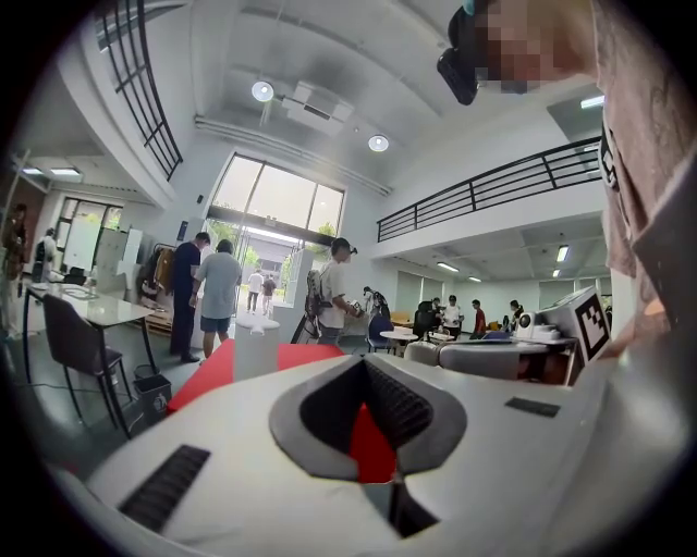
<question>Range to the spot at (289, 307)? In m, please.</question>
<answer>Approximately 2.577 meters.</answer>
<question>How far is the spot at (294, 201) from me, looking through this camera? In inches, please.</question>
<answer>Approximately 146.5 inches.</answer>
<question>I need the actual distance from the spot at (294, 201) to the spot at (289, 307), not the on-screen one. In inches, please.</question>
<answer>Approximately 104.5 inches.</answer>
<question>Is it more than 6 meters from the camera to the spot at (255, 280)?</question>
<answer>No.</answer>
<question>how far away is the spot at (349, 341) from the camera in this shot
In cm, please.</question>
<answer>Approximately 347.0 centimeters.</answer>
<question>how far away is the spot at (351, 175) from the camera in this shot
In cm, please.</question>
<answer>Approximately 400.6 centimeters.</answer>
